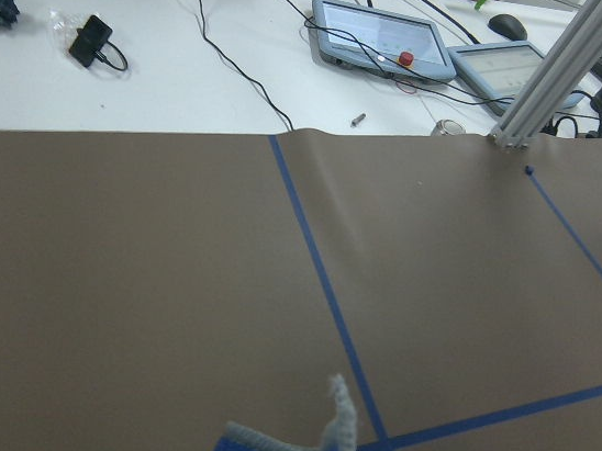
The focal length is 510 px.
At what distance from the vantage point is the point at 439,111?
1025 mm

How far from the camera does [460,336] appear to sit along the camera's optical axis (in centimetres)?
55.6

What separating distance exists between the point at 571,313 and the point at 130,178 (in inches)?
21.44

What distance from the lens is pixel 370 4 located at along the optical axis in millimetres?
1217

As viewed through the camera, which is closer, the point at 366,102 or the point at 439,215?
the point at 439,215

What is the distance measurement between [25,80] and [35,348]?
50.4cm

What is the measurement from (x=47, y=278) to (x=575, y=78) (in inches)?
28.08

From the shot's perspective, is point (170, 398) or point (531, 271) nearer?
point (170, 398)

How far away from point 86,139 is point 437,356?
1.497ft

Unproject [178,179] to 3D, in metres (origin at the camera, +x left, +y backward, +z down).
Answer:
(0.141, -0.584, -0.053)

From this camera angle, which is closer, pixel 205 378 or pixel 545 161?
pixel 205 378

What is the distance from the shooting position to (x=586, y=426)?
0.53 metres

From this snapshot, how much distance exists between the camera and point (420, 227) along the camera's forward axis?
2.116 feet

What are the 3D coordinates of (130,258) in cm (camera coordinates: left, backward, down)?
(16.9, -50.2, 3.3)

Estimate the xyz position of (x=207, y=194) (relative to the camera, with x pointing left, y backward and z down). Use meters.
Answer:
(0.107, -0.581, -0.035)

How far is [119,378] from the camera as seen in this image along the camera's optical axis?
0.43 metres

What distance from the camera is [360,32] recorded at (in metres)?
1.08

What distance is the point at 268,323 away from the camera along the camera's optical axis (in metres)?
0.50

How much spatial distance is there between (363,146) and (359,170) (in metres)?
0.05

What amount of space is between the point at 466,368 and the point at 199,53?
703 millimetres

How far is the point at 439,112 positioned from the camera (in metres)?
1.02

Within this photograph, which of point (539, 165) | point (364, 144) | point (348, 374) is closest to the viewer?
point (348, 374)

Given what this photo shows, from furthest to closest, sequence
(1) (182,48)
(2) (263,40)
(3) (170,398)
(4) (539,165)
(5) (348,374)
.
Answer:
(2) (263,40) → (1) (182,48) → (4) (539,165) → (5) (348,374) → (3) (170,398)
